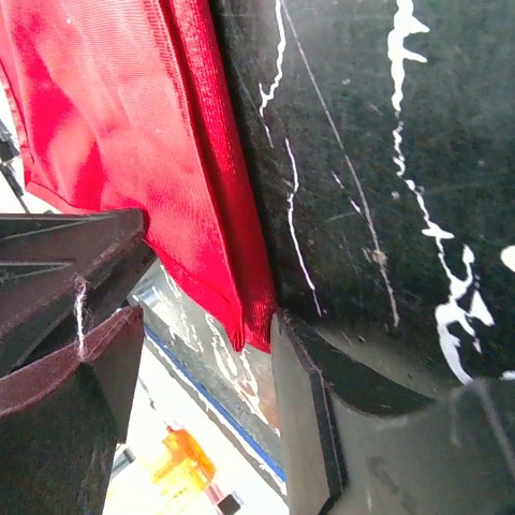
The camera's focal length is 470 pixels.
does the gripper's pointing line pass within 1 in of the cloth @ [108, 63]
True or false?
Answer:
false
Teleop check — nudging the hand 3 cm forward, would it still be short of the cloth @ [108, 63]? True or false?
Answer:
true
